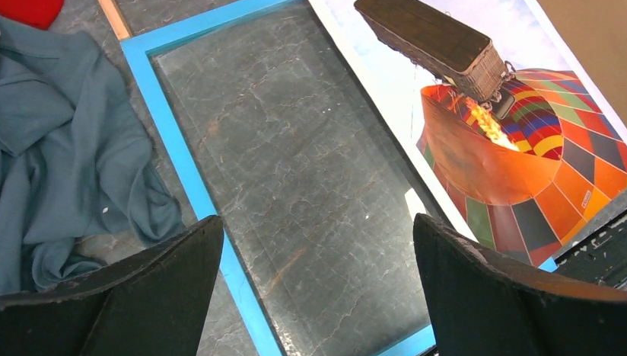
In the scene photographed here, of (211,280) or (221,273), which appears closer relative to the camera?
(211,280)

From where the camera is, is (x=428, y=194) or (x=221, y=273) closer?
(x=221, y=273)

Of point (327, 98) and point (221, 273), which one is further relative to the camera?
point (327, 98)

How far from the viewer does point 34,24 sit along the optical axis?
0.367m

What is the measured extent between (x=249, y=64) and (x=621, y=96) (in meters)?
0.491

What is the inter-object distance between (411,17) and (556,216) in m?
0.291

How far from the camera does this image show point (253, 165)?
369 mm

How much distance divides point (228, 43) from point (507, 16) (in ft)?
1.197

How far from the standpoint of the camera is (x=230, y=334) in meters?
0.339

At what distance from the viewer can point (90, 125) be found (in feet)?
1.070

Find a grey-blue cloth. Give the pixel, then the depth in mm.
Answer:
[62,149], 329 mm

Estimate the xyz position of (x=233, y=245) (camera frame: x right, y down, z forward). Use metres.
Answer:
(-0.086, 0.073, 0.354)

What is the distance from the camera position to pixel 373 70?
1.216 ft

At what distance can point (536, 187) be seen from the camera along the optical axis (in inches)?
14.84

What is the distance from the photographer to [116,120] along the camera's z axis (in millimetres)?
348

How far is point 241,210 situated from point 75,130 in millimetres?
179

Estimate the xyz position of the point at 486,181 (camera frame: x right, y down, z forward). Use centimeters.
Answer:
(19.6, 0.3, 36.7)

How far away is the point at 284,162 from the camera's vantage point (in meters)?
0.374
